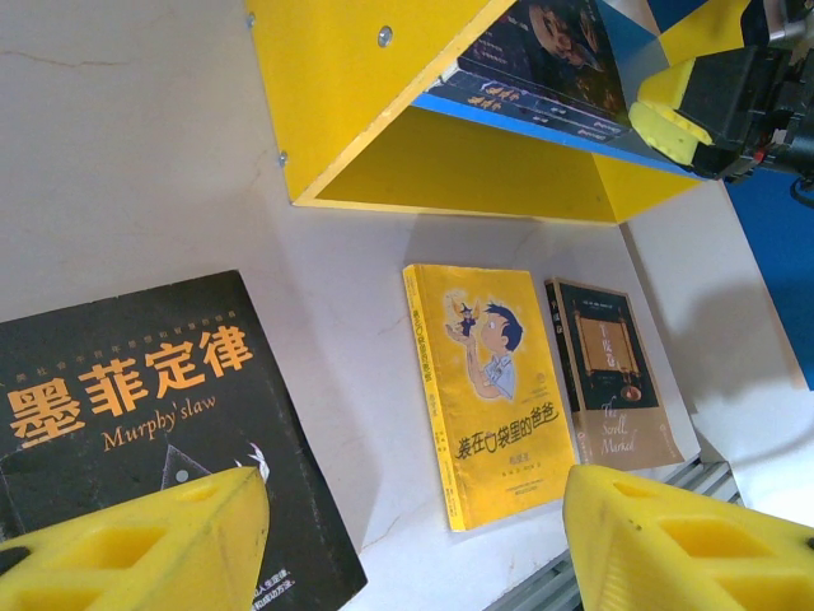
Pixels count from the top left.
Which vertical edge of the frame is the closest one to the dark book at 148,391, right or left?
left
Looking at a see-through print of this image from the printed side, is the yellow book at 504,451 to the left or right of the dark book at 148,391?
right
